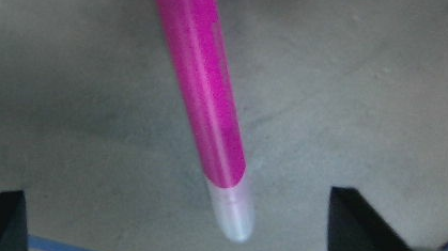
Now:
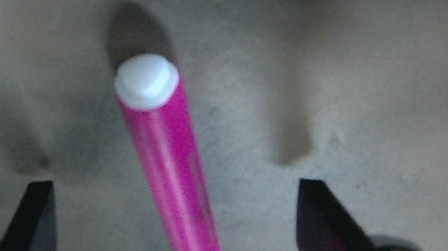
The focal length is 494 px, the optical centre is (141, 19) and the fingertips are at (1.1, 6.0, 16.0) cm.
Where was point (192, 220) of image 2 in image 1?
[214, 97]
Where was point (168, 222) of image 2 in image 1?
[192, 100]
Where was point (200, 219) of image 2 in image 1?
[222, 101]
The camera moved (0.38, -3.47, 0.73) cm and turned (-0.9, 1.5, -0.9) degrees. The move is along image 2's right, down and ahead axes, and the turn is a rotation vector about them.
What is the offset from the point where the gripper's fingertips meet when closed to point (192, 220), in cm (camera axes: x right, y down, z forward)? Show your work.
Match in image 1: (214, 97)
Lens distortion: small
With the camera's turn undone = (214, 97) rotated by (0.9, -1.5, 0.9) degrees = (200, 90)
Disparity in y = 90 - 220 = -130 px
Pixels from centre = 90 - 19 = 71 px
Depth = (focal length × move down - pixels from centre × move ahead) / disparity = (494 × (-3.47) - 71 × 0.73) / (-130) = (-1714.18 - 51.83) / (-130) = -1766.01 / (-130) = 13.6 cm
Right of the camera = (x - centre x) × depth / focal length = (192 - 141) × 13.6 / 494 = 1.4 cm
Down from the camera = (y - centre y) × depth / focal length = (220 - 19) × 13.6 / 494 = 5.5 cm
Offset = (right, down, depth) - fingertips = (1.4, 5.5, 13.6) - (1.1, 6.0, 16.0) = (0.3, -0.5, -2.4) cm
Between the fingers? yes
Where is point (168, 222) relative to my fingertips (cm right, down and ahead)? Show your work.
Match in image 1: (192, 100)
Lens distortion: small
With the camera's turn undone = (192, 100) rotated by (0.9, -1.5, 0.9) degrees = (178, 93)
Disparity in y = 93 - 222 = -129 px
Pixels from centre = 93 - 19 = 74 px
Depth = (focal length × move down - pixels from centre × move ahead) / disparity = (494 × (-3.47) - 74 × 0.73) / (-129) = (-1714.18 - 54.02) / (-129) = -1768.2 / (-129) = 13.7 cm
Right of the camera = (x - centre x) × depth / focal length = (168 - 141) × 13.7 / 494 = 0.7 cm
Down from the camera = (y - centre y) × depth / focal length = (222 - 19) × 13.7 / 494 = 5.6 cm
Offset = (right, down, depth) - fingertips = (0.7, 5.6, 13.7) - (1.1, 6.0, 16.0) = (-0.4, -0.4, -2.3) cm
Between the fingers? yes
